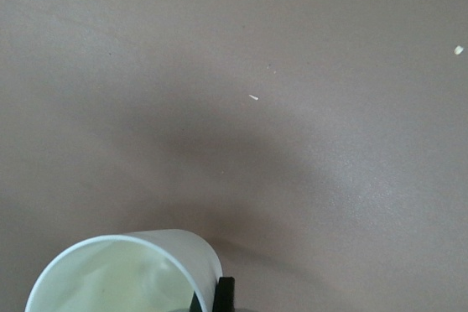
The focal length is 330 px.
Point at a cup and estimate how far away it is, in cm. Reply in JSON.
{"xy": [109, 280], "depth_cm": 18.3}
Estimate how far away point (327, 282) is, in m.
0.212
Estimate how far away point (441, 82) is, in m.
0.195
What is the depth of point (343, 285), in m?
0.210
